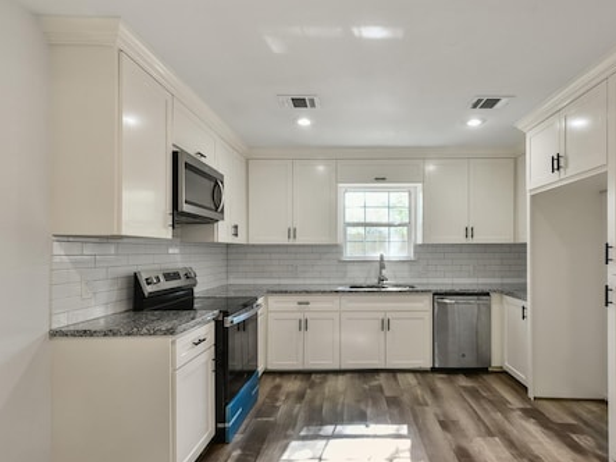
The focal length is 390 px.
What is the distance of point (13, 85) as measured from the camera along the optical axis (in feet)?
6.42

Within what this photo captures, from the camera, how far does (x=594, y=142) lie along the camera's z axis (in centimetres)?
226

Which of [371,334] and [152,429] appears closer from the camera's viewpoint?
[152,429]

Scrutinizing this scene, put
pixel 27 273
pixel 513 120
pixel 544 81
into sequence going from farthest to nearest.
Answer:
pixel 513 120 → pixel 544 81 → pixel 27 273

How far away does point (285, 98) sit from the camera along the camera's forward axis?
291 centimetres

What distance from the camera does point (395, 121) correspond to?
335cm

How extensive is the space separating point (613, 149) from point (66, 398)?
3187 mm

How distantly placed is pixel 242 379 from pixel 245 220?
1.87 metres

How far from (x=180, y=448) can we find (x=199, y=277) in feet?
6.47

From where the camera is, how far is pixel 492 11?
178 cm

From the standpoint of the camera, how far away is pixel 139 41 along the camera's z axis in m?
2.24

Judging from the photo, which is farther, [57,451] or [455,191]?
[455,191]

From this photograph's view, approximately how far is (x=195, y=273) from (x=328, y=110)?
6.05 ft

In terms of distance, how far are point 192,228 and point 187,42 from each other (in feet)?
5.19

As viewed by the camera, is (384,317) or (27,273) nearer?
(27,273)

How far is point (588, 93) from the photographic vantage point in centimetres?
232

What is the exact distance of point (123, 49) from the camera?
7.11 ft

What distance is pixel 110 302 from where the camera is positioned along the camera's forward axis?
8.36 ft

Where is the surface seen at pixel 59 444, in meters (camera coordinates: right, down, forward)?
(-1.20, 1.05, 2.04)

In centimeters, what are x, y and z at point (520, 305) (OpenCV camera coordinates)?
(202, 70, 348)

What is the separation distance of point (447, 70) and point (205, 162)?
1.92 m

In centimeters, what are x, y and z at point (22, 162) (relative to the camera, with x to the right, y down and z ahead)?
(-128, -31, 199)

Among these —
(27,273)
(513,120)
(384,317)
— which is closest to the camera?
(27,273)
